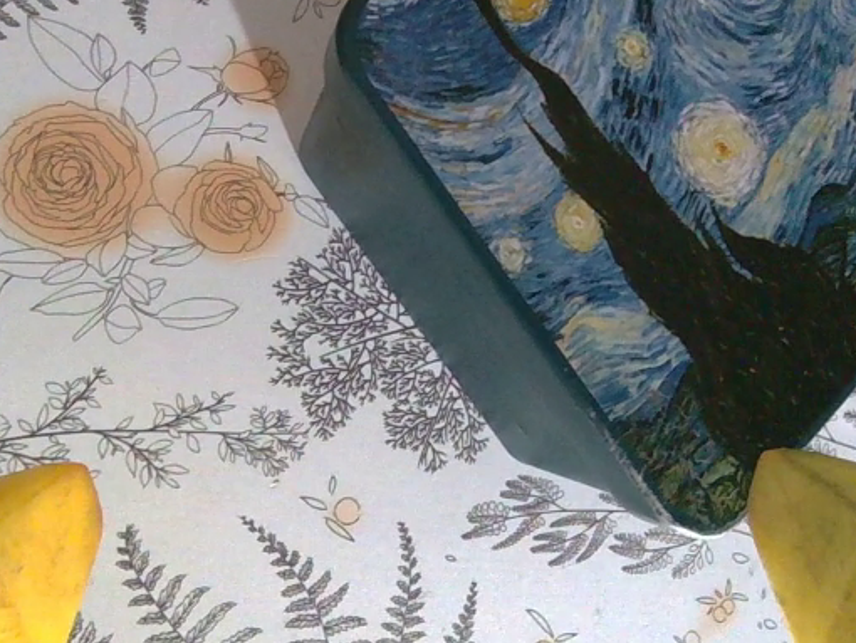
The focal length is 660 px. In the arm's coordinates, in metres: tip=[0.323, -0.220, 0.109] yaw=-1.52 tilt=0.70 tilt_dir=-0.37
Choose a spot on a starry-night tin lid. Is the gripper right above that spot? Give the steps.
Starry-night tin lid: pixel (663, 74)
Spot straight below the gripper: (312, 434)
Offset right in the image ≈ 0.061 m
Offset up in the image ≈ 0.078 m
Image right, in the arm's axes = (cos(yaw), sin(yaw)) = (cos(-1.52), sin(-1.52)) = (0.051, -0.999)
Image up, in the arm's axes = (-sin(yaw), cos(yaw)) = (0.999, 0.051)
Move = offset right · image right + offset up · image up = 0.061 · (0.051, -0.999) + 0.078 · (0.999, 0.051) = (0.081, -0.057) m
Goal = tip + move = (0.323, -0.220) + (0.081, -0.057) = (0.404, -0.277) m
Length of the move = √(0.081² + (-0.057)²) = 0.099 m
Lined up (within 0.02 m)? 0.099 ≥ 0.02, so no
